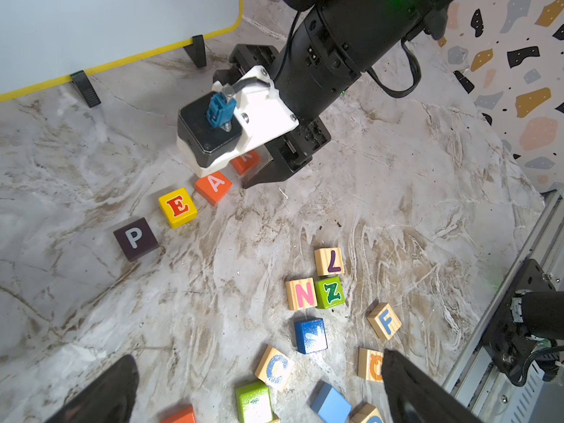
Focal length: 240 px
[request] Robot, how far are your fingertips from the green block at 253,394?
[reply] 16.2 centimeters
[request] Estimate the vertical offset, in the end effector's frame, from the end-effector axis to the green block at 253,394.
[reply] down: 14.4 centimeters
